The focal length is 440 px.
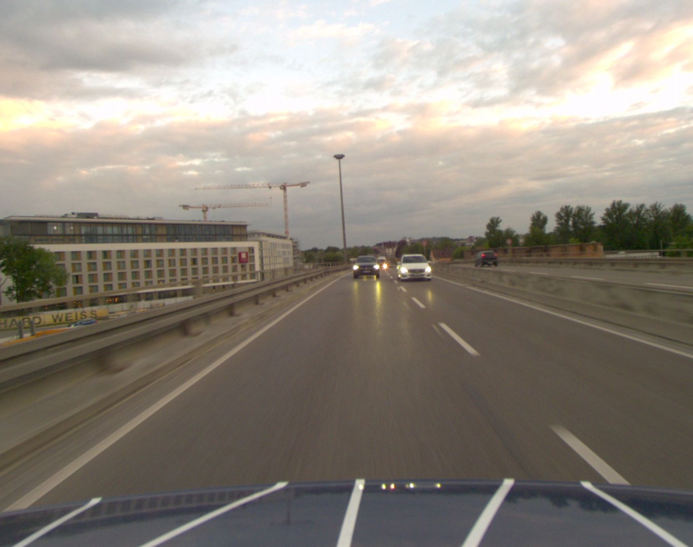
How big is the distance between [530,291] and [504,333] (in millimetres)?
7030

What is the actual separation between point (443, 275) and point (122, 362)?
2506 cm

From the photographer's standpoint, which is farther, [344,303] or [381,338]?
[344,303]

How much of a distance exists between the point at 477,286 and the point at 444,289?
1601 mm

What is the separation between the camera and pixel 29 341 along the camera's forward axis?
191 ft

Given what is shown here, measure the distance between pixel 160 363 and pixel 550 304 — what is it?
10.1 metres

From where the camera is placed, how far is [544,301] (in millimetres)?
12808

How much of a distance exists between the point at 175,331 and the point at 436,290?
13.0 meters

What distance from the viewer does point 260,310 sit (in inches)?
496

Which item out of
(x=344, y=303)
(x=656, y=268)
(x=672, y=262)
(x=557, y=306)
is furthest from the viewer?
(x=656, y=268)

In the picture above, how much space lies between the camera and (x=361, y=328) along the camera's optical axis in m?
10.1

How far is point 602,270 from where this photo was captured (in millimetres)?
25995

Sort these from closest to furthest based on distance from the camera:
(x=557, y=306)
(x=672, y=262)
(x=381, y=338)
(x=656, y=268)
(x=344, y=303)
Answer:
(x=381, y=338)
(x=557, y=306)
(x=344, y=303)
(x=672, y=262)
(x=656, y=268)

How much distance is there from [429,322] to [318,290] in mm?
11773

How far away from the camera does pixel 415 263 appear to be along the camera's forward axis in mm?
27125

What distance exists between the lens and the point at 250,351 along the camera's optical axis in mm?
7996

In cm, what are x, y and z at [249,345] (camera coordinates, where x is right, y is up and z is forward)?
(-185, -137, 860)

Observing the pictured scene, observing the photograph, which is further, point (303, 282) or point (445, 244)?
point (445, 244)

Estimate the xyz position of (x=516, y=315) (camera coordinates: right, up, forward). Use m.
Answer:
(4.27, -1.05, 10.91)

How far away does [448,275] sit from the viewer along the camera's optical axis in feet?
96.9

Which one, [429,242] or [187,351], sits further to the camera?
[429,242]

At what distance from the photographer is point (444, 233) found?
47.7 meters

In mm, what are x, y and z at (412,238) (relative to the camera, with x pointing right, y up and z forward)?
(7353, 3867, 48209)
